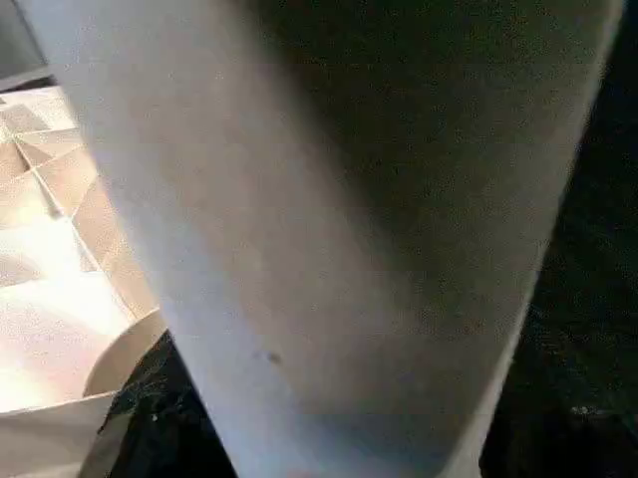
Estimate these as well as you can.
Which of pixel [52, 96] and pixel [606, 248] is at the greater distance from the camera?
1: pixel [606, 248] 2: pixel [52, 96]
2

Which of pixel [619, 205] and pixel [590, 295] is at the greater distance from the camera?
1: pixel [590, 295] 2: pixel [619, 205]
2

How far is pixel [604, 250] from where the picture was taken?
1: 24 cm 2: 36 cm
1

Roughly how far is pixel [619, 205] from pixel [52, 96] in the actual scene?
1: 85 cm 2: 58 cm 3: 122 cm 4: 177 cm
2

